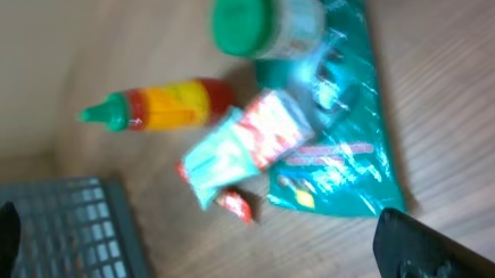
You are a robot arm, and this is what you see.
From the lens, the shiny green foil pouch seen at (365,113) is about 306 mm away.
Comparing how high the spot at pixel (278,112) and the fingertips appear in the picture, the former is higher.
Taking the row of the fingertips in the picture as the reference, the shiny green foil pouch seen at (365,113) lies above it.
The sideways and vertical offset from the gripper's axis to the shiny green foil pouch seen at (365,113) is 139 mm right and 74 mm down.
